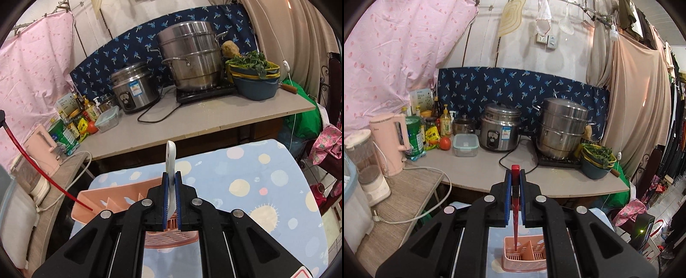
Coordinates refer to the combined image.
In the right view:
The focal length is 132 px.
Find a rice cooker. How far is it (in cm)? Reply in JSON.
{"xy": [500, 133], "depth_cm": 72.8}
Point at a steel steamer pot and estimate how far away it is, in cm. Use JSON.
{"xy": [562, 133], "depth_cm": 64.3}
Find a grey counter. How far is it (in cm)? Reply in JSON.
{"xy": [476, 169], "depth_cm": 60.6}
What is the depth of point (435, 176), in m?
0.457
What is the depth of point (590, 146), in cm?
67.8
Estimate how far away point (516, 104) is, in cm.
96.5
